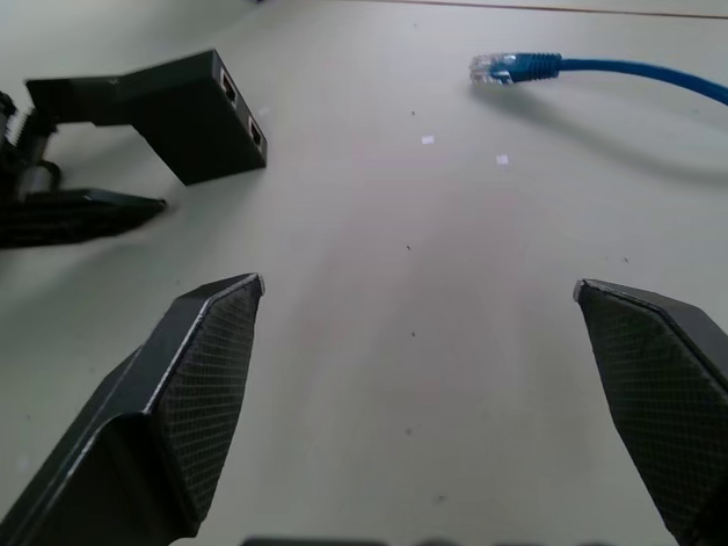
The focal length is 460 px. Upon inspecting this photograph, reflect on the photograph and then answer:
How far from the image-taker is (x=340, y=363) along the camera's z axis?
0.508ft

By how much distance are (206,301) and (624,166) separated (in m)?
0.17

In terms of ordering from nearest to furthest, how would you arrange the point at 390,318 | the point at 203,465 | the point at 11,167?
the point at 203,465, the point at 390,318, the point at 11,167

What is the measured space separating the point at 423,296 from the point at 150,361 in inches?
4.51

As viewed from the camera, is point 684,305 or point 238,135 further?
point 238,135

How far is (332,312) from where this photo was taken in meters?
0.17

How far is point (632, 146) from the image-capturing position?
0.18 metres

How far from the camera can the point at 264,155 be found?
0.733 feet

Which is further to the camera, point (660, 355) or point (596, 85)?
point (596, 85)

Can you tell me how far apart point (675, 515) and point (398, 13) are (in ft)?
0.92

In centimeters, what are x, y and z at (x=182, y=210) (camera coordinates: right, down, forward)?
(-8.7, -3.0, 21.8)

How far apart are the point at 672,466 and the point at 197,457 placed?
7.2 centimetres

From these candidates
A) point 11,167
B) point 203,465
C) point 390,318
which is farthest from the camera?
point 11,167

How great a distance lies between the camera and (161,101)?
0.19 meters

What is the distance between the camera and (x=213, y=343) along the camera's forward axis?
0.07 metres

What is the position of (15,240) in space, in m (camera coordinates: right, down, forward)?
(-0.168, -0.016, 0.217)

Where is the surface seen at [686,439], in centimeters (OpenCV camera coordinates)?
(4.7, 2.4, 6.6)

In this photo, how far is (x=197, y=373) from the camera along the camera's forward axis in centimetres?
6.9

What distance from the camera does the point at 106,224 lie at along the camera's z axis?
213 mm

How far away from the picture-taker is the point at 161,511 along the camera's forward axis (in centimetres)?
6.3

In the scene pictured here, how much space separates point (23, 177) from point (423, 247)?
199 mm

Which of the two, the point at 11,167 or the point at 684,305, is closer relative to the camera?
the point at 684,305

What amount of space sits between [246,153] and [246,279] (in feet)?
0.46
